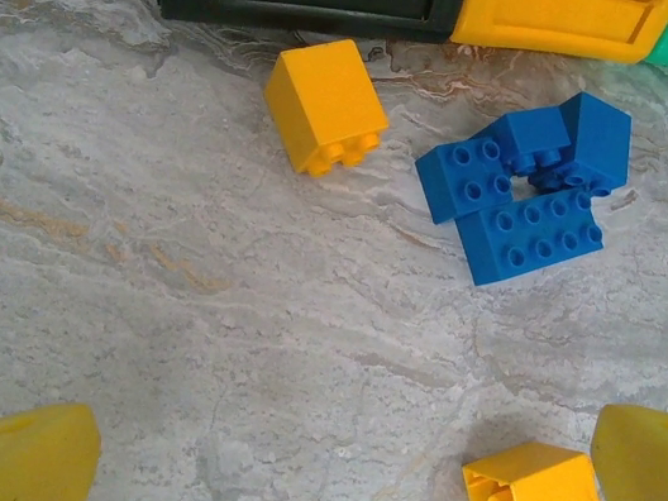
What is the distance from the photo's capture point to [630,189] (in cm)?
27.6

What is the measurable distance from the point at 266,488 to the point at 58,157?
14.2 cm

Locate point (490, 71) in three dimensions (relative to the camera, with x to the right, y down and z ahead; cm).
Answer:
(8.2, -9.4, 25.7)

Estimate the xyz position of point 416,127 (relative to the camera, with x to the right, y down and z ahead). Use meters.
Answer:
(0.039, -0.058, 0.234)

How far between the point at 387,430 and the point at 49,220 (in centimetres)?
14.9

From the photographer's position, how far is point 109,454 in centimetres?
16.5

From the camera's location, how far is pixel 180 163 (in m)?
0.193

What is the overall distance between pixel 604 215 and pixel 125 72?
0.798 ft

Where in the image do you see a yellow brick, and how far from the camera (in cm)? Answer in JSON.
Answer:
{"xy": [534, 499], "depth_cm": 18.1}

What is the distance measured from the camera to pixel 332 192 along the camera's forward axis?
0.697 ft

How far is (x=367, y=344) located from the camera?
20.4 cm

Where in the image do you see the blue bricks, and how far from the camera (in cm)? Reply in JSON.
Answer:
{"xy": [526, 230], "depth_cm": 21.9}

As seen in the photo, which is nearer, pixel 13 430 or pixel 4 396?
pixel 13 430

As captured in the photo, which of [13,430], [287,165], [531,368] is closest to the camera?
[13,430]

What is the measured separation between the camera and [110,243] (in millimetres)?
179

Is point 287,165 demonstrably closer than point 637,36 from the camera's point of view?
Yes

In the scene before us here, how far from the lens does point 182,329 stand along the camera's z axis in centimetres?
18.1

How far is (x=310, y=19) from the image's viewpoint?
0.192m

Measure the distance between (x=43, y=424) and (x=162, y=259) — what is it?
108 mm
